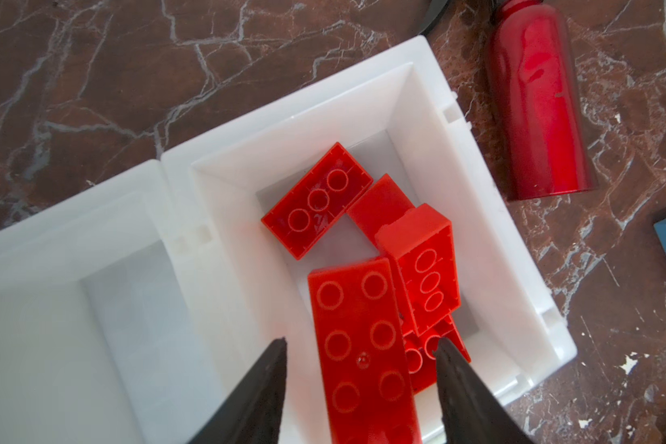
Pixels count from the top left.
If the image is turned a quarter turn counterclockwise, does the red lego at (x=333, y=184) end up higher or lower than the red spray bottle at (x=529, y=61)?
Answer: lower
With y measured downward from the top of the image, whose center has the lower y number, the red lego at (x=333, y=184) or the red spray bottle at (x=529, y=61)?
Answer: the red spray bottle
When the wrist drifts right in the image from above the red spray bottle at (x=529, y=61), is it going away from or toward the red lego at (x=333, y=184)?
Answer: away from
